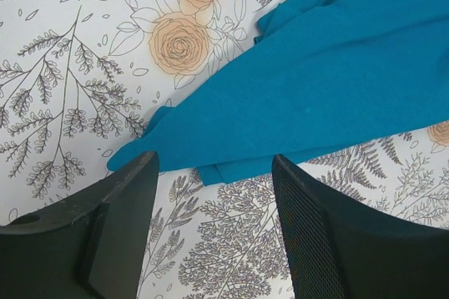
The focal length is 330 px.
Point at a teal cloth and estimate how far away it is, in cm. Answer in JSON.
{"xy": [375, 53], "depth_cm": 22.8}
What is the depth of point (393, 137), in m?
0.269
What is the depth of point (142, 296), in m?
0.232
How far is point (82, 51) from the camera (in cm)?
19.9
